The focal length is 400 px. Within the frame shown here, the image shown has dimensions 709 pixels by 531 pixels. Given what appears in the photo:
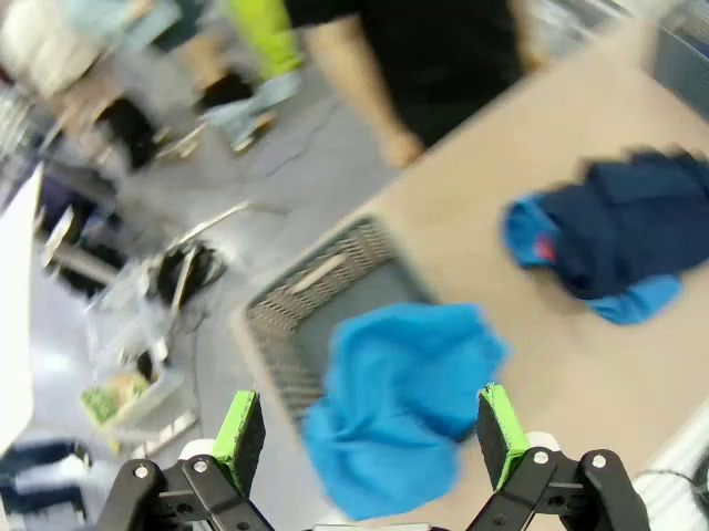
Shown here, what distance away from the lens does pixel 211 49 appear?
5.453 ft

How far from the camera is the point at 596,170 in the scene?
44.1 centimetres

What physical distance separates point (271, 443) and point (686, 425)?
1.45 m

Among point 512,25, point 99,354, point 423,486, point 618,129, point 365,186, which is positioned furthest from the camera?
point 99,354

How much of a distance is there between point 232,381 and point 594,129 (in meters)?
1.61

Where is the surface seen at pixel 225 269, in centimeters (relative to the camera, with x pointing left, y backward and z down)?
(62.8, -187.2, 1.2)

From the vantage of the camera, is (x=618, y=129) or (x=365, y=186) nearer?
(x=618, y=129)

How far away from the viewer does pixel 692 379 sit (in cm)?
38.3

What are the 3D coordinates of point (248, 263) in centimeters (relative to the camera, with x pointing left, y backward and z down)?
(49.8, -182.9, -1.5)

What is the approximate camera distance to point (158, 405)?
5.784 ft

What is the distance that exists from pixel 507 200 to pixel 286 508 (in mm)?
1405

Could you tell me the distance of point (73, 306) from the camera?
7.909 ft

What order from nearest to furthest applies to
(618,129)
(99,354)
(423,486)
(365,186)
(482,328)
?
(423,486) → (482,328) → (618,129) → (365,186) → (99,354)

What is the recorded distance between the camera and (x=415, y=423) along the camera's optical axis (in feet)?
1.21

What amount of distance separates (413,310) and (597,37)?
696mm

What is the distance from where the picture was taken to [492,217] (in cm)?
57.2

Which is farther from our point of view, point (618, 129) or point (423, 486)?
point (618, 129)

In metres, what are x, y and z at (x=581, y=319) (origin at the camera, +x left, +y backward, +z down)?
(-0.301, -0.476, 0.070)

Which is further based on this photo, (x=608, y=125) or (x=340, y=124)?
(x=340, y=124)

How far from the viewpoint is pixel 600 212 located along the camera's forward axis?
43.1cm

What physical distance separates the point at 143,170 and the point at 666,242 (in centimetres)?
291.9

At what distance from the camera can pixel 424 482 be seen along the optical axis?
340 millimetres

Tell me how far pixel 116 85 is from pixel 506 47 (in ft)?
8.32
